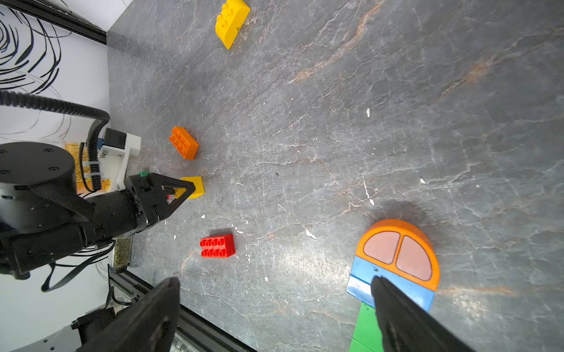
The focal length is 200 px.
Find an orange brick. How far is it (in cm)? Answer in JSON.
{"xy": [186, 145], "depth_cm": 36.6}
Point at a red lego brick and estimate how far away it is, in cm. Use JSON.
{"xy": [218, 246], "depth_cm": 32.9}
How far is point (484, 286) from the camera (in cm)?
16.5
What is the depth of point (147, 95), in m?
0.488
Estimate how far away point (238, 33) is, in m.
0.313
